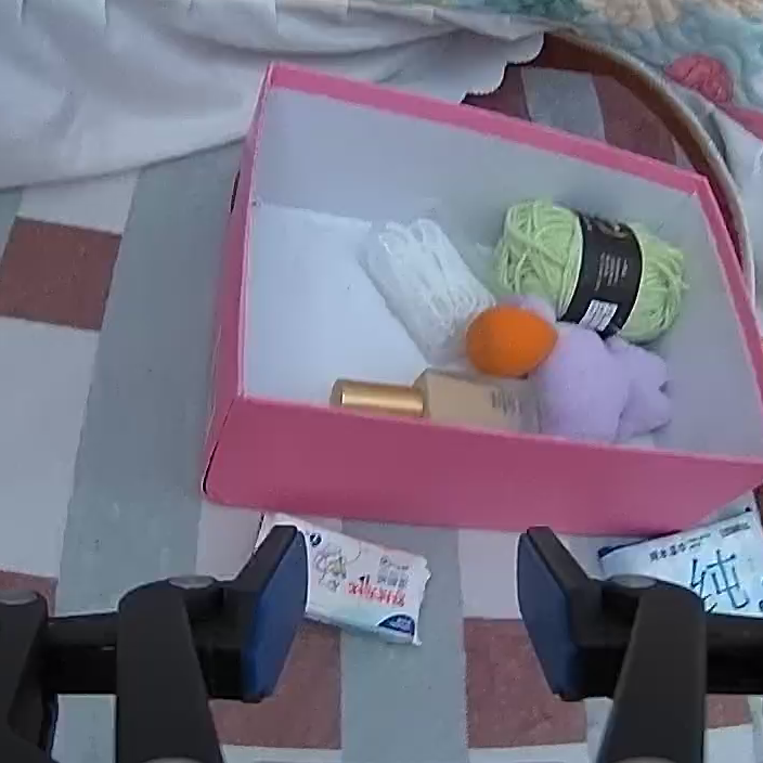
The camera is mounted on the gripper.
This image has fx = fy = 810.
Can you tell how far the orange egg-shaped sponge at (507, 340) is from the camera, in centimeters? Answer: around 43.5 cm
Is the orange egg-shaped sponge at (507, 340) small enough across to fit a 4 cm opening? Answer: no
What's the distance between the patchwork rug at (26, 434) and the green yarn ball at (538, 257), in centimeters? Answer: around 29.5 cm
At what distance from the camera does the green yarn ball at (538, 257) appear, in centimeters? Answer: around 46.1 cm
